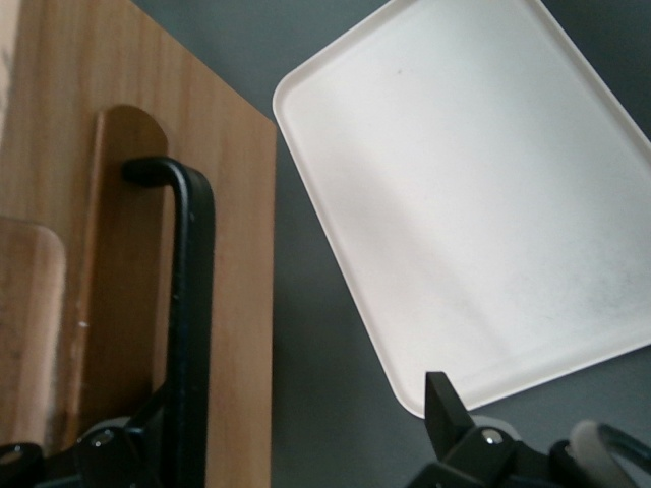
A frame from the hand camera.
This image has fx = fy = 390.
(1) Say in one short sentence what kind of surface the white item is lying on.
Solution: The white item is on a dark grey surface.
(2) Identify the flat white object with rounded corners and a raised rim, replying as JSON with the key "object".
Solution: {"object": "tray"}
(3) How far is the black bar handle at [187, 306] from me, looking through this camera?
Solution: 12.4 centimeters
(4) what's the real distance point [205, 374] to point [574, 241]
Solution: 30.9 centimeters
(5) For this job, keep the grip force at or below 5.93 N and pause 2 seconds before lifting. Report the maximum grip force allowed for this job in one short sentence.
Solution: The maximum grip force is 5.93 N.
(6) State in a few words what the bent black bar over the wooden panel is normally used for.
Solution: gripping and pulling
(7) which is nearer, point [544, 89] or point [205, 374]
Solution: point [205, 374]
